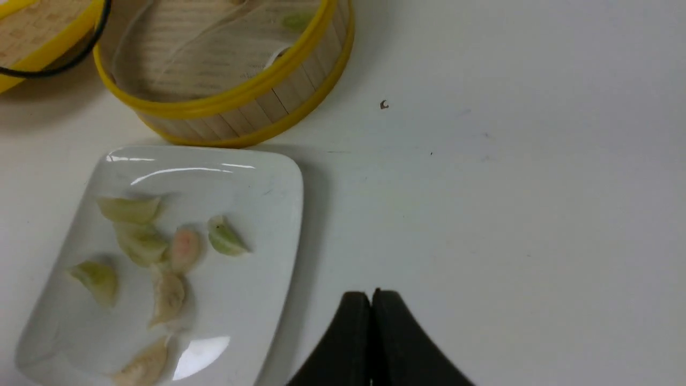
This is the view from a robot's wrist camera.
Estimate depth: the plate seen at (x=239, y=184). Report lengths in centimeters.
46 cm
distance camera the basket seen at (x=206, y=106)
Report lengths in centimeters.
43 cm
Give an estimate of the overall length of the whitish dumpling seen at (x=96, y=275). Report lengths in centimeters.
5 cm
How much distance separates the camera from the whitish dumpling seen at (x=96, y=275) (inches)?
17 in
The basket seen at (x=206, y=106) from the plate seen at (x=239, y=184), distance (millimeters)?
77 mm
